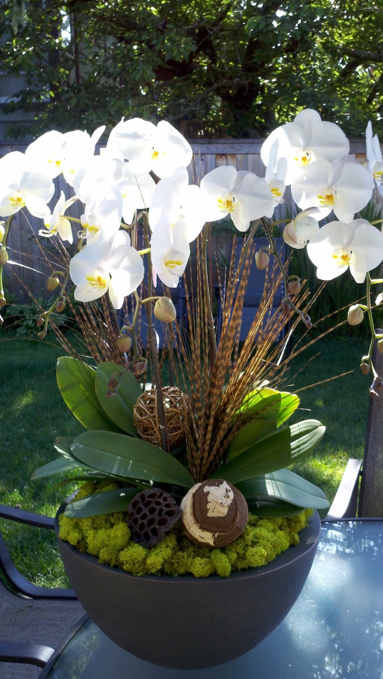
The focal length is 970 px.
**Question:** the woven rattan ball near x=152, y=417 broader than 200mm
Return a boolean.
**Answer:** false

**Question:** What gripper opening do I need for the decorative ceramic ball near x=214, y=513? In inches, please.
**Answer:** 3.5in

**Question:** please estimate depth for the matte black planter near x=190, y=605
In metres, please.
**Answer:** 1.224m

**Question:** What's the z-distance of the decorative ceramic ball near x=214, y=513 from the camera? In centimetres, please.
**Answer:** 125.0cm

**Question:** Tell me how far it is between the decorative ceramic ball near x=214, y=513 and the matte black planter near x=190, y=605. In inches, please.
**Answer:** 4.6in

